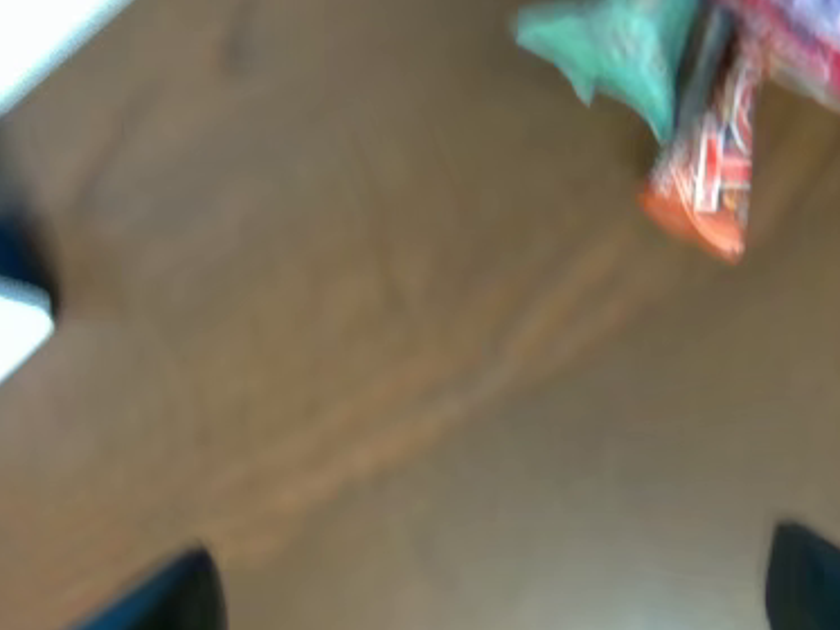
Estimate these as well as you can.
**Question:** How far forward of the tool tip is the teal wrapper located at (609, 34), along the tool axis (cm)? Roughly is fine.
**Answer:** 28 cm

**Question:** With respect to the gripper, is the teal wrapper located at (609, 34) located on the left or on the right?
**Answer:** right

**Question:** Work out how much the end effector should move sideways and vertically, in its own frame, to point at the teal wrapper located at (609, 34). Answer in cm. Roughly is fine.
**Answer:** right 6 cm / up 5 cm

